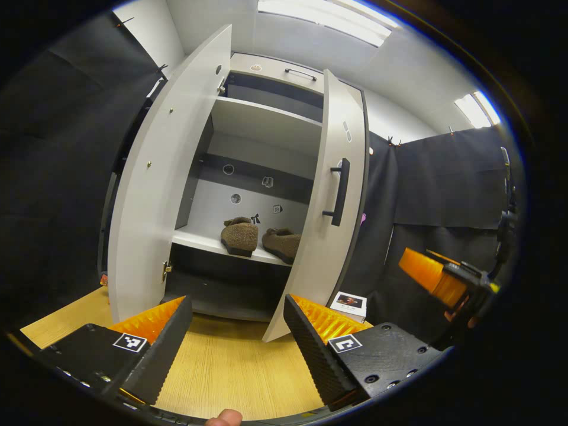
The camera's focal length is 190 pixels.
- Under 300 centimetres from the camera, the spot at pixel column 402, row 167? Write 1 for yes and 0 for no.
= 1
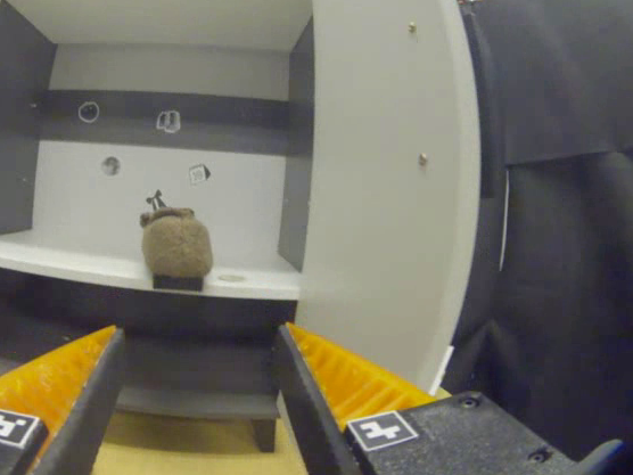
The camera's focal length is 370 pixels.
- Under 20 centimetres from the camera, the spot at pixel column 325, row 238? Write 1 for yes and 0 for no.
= 0
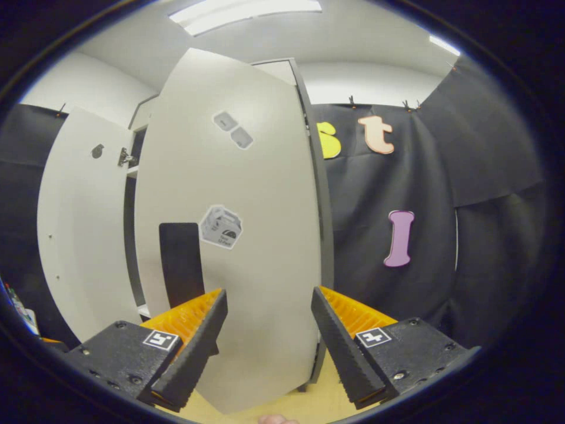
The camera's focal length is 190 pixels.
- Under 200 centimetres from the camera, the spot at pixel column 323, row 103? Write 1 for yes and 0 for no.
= 1
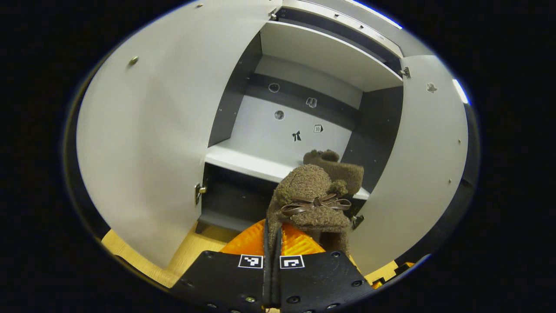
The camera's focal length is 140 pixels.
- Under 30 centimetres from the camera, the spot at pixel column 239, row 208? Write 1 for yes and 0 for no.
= 0
